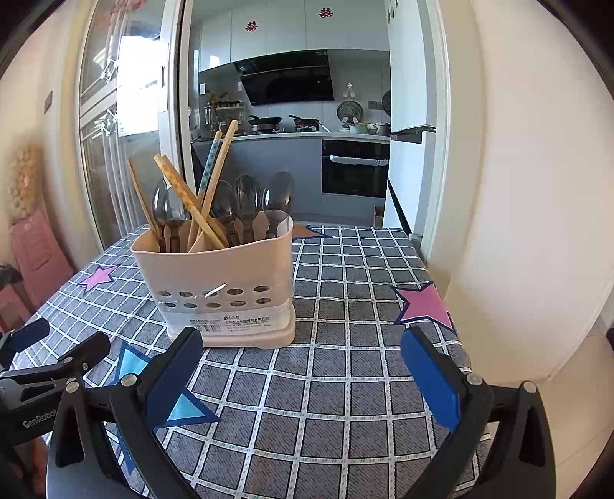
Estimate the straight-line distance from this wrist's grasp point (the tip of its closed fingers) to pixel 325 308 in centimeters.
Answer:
18.2

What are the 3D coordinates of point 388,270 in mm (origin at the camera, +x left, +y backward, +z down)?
(-148, -379, 13)

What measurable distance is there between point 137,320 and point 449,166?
556 mm

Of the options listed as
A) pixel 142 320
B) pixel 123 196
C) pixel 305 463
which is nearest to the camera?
pixel 305 463

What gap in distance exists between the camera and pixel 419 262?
39.4 cm

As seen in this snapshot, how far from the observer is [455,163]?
1.053 ft

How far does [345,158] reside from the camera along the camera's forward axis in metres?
1.69

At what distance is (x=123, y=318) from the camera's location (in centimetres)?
27.6

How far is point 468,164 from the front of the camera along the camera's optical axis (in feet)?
1.03

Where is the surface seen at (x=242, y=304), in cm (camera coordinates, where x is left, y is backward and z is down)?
(5.5, -21.7, 4.0)

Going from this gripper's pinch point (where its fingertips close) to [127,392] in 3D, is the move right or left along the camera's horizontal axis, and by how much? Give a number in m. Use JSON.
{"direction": "left", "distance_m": 0.056}

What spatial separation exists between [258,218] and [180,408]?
0.695 ft

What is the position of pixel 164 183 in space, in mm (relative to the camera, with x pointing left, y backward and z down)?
(145, -212, -84)

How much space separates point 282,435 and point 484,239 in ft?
1.41

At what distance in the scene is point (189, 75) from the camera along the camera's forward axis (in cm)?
167.6

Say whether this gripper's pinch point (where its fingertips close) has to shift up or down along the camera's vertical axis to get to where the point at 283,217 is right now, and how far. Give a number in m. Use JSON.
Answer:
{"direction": "up", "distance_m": 0.081}

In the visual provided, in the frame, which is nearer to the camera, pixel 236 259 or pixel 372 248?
pixel 236 259

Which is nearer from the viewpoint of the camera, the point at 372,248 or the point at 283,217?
the point at 283,217

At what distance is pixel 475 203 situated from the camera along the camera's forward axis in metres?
0.34

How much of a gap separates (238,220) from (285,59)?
2.20 m

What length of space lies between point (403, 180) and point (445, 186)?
44.5 centimetres

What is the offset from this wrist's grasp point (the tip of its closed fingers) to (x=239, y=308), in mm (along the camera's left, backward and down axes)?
(59, -89, 7)

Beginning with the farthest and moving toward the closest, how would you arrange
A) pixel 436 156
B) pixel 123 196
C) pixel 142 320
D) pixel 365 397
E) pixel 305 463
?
pixel 123 196 > pixel 436 156 > pixel 142 320 > pixel 365 397 > pixel 305 463

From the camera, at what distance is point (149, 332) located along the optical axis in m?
0.26

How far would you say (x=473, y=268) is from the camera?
369 mm

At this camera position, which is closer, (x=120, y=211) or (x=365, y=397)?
(x=365, y=397)

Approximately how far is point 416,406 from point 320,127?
2136 millimetres
